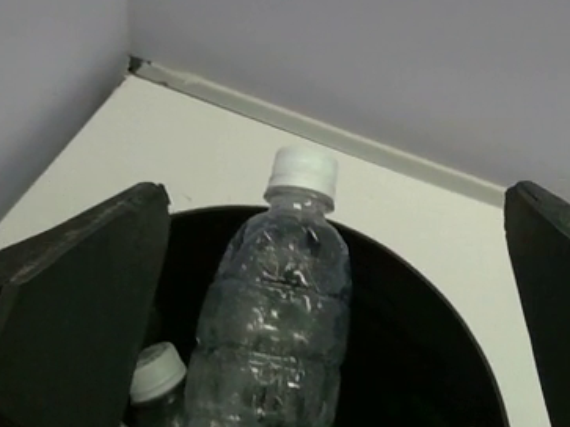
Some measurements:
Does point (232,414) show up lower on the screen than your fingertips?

yes

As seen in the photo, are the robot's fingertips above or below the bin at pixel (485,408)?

above

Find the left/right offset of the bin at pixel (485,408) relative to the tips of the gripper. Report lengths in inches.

right: 2.3in

